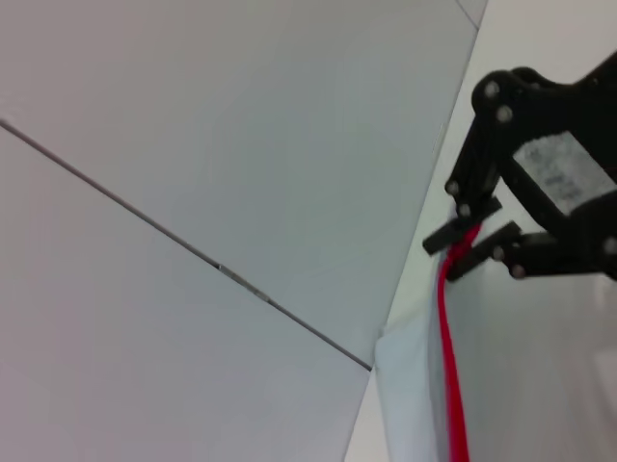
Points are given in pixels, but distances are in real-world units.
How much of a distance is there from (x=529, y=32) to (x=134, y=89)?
15.50 inches

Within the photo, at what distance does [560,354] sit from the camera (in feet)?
1.175

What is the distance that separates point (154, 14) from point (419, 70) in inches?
10.57

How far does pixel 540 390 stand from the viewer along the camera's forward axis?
0.355 m

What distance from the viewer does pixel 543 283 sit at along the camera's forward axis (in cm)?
39.8

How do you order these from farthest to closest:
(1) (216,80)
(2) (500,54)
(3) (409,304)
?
(2) (500,54) → (3) (409,304) → (1) (216,80)

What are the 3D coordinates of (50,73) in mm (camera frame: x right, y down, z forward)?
(-140, -90, 331)

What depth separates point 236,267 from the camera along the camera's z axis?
0.403 m

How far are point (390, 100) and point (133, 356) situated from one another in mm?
311

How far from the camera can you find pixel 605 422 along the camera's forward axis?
1.039ft

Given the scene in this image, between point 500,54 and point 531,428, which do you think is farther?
point 500,54

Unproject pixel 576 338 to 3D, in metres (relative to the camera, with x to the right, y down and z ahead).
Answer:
(0.165, 0.063, 0.357)

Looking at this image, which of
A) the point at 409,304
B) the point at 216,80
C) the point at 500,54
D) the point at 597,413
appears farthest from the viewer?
the point at 500,54

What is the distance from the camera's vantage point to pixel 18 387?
31.1cm

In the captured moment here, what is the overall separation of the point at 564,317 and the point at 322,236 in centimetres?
17.8

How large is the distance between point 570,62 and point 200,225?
344 mm

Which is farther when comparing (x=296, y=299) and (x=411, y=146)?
(x=411, y=146)

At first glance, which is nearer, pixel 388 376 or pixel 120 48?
pixel 120 48

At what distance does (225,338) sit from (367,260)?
0.492 feet

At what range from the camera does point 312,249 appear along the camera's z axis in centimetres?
44.8

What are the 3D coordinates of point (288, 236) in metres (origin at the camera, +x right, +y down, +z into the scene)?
(-0.010, 0.002, 0.433)

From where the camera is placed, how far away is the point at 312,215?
450 millimetres

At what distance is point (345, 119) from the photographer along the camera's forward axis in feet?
1.576
